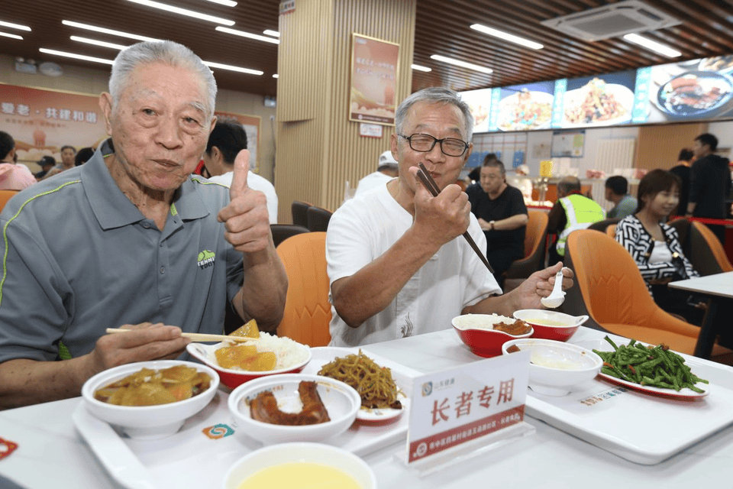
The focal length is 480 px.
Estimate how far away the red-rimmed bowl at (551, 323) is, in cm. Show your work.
Edge pixels: (513, 313), (585, 322)
Real size ≈ 22.8 cm
Apparent size = √((585 - 513)² + (322 - 313)²) = 73 px
Distance = focal length · real size / apparent size = 480 · 22.8 / 73 = 149.9 cm
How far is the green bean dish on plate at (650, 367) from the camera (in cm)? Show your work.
Edge pixels: (603, 364), (709, 382)
Real size ≈ 25.8 cm
Apparent size = √((709 - 603)² + (382 - 364)²) = 108 px
Distance = focal length · real size / apparent size = 480 · 25.8 / 108 = 114.7 cm
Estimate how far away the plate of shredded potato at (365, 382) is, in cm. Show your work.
Edge pixels: (335, 356), (390, 422)
Real size ≈ 17.2 cm
Apparent size = √((390 - 335)² + (422 - 356)²) = 86 px
Distance = focal length · real size / apparent size = 480 · 17.2 / 86 = 96.0 cm
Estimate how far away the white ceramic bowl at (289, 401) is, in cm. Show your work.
Edge pixels: (228, 407), (361, 399)
Real size ≈ 23.8 cm
Apparent size = √((361 - 228)² + (407 - 399)²) = 133 px
Distance = focal length · real size / apparent size = 480 · 23.8 / 133 = 85.9 cm
